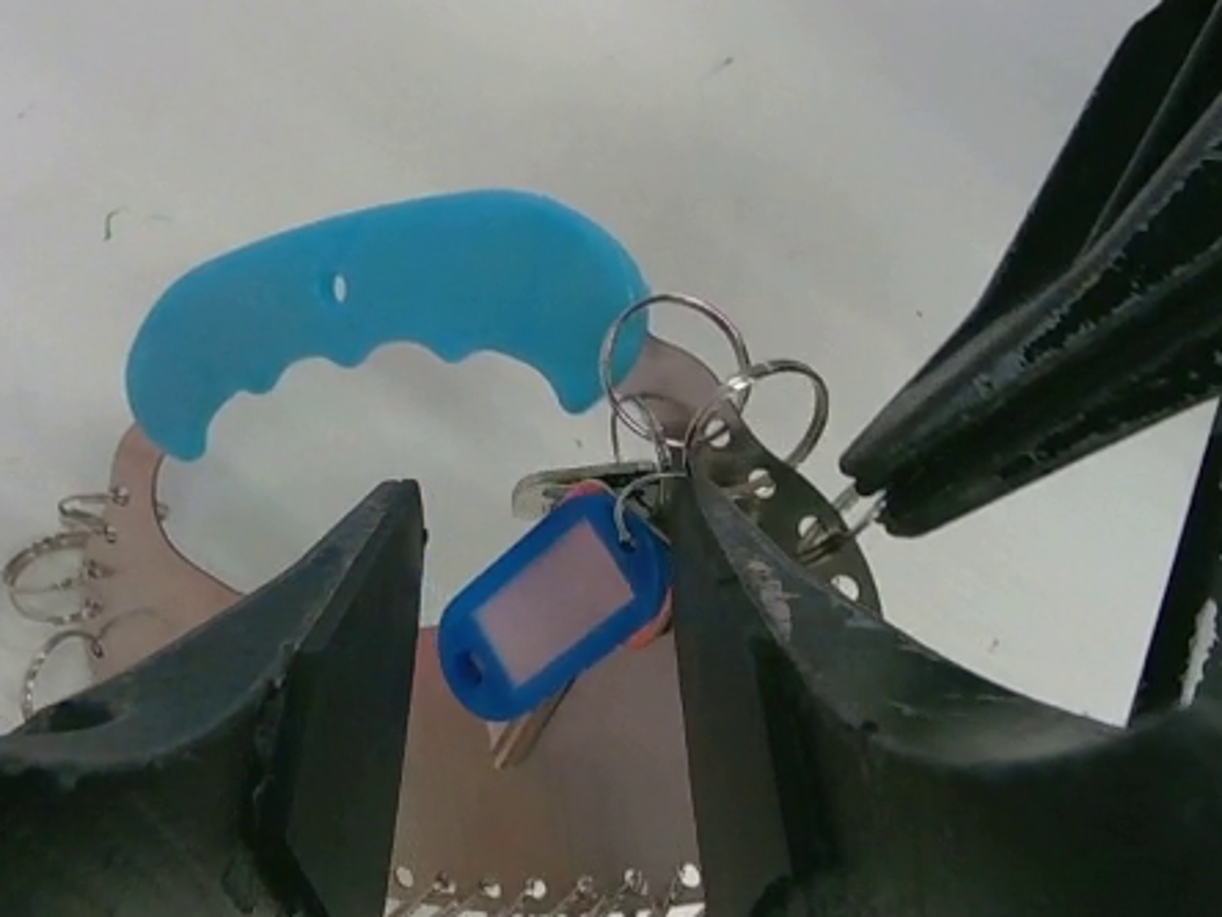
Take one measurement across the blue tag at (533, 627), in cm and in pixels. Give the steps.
Physical span ≈ 4.0 cm
Edges: (454, 696), (650, 527)
Span in pixels = √((650 − 454)² + (696 − 527)²) = 259 px
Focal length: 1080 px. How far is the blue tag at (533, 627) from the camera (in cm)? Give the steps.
Depth = focal length × physical span / span in pixels = 1080 × 4.0 / 259 = 16.7 cm
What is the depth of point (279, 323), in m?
0.19
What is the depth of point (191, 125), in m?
0.30
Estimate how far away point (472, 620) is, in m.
0.16
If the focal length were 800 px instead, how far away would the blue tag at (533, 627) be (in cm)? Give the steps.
Depth = focal length × physical span / span in pixels = 800 × 4.0 / 259 = 12.4 cm
